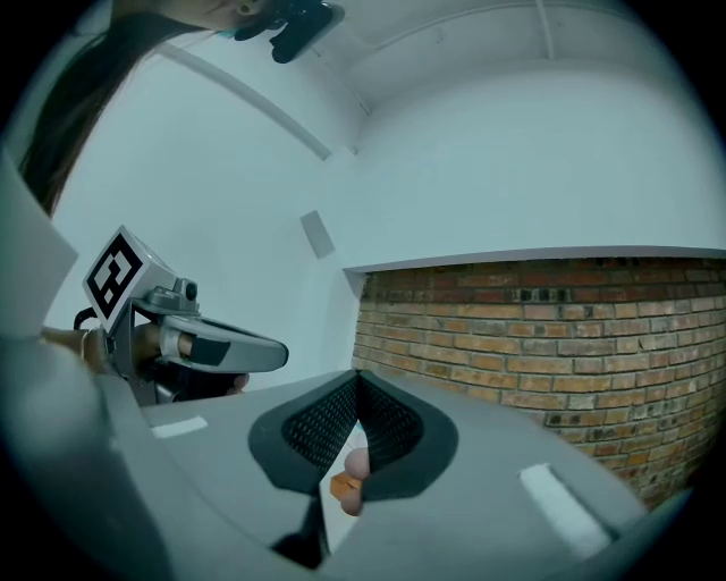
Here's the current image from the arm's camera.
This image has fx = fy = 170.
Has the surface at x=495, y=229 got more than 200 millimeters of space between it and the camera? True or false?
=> True.
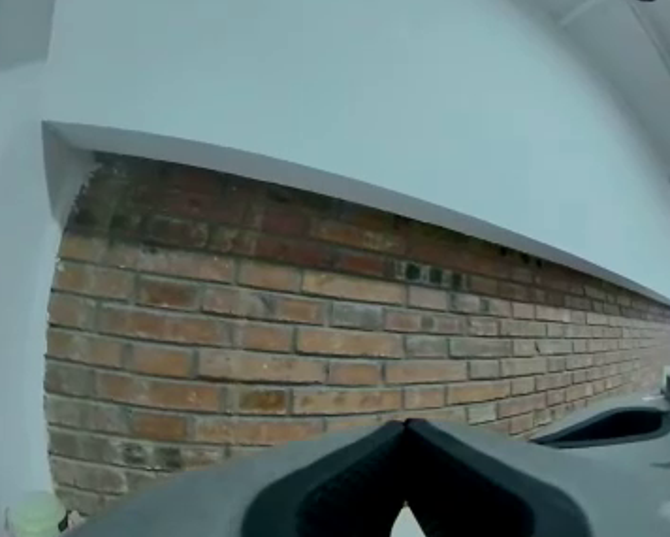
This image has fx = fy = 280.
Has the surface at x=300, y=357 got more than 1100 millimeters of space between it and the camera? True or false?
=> False.
